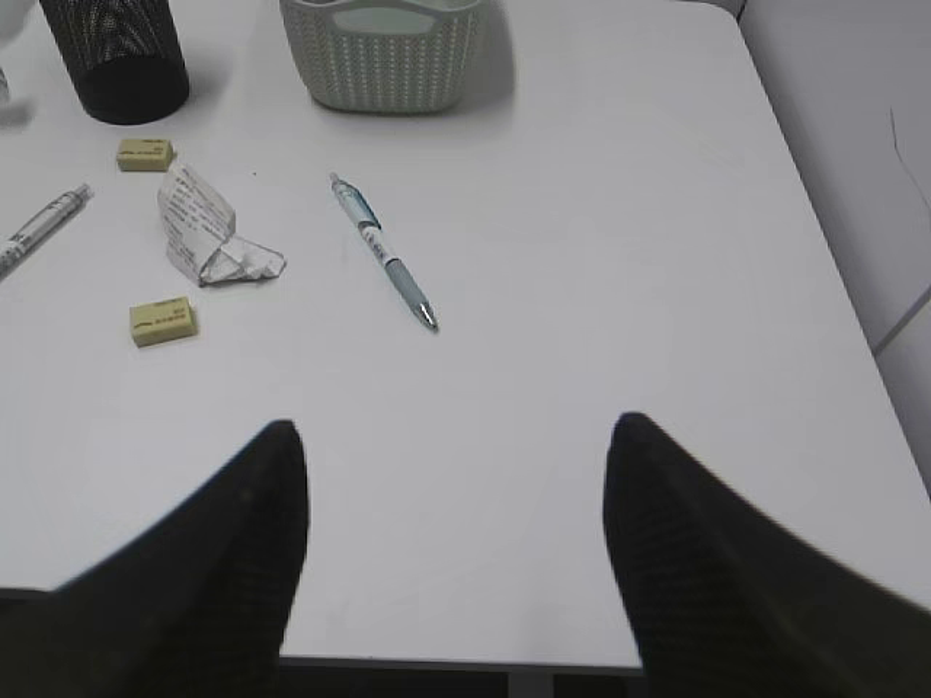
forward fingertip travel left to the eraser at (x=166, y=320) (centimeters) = 26.9
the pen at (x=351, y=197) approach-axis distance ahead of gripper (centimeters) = 37.3
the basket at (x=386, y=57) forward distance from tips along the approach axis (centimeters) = 42.5
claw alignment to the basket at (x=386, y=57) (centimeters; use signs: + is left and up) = (4.3, 3.5)
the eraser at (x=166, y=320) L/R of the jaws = left
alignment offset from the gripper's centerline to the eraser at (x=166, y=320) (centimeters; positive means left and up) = (15.9, -9.1)
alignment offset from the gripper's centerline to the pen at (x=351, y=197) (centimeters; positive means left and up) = (6.7, -4.9)
